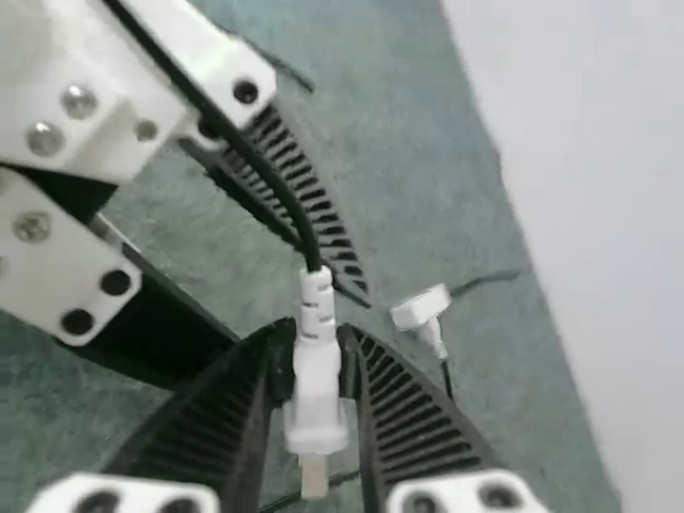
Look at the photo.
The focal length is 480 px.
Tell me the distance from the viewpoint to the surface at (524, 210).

54.6 cm.

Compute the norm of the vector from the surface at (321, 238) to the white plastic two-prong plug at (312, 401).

4.3 cm.

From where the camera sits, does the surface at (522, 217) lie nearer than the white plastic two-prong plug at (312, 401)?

No.

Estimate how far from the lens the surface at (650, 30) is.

43.1 cm.

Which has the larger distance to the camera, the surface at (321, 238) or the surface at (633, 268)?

The surface at (633, 268).

